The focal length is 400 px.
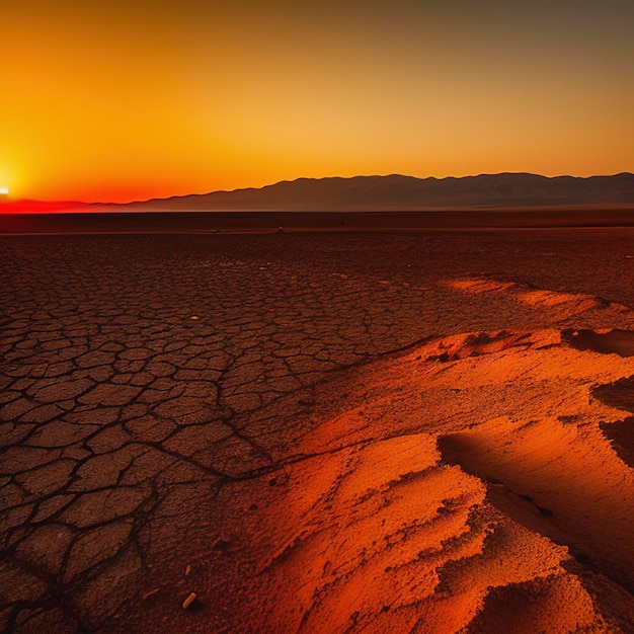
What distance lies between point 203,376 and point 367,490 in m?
1.86

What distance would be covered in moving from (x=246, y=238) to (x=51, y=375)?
39.5 ft

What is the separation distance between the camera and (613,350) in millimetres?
2891

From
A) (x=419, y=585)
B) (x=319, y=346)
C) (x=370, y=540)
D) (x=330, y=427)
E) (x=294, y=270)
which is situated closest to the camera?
(x=419, y=585)

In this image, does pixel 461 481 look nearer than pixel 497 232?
Yes

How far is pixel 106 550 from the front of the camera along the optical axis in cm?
154

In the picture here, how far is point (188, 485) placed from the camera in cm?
190

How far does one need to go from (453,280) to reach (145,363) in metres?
5.00

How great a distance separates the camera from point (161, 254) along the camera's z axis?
1032 cm

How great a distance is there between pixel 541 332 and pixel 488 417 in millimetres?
1563

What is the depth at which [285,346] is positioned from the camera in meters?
3.72

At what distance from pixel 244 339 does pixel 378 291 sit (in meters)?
2.62

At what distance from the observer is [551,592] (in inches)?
36.7

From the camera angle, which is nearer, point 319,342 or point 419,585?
point 419,585

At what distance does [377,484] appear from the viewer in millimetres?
1612

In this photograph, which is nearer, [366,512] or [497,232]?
[366,512]

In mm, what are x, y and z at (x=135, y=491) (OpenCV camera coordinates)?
(-841, 808, 1854)

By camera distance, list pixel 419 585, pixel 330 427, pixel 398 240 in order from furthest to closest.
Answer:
pixel 398 240
pixel 330 427
pixel 419 585

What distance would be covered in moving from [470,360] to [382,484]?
1649mm

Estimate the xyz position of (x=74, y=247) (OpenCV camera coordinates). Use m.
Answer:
(-7.12, -2.04, 11.77)

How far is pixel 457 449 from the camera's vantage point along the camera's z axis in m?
1.72

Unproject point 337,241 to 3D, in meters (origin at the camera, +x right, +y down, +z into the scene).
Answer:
(0.71, -2.58, 13.71)

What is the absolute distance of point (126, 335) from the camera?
3.99m
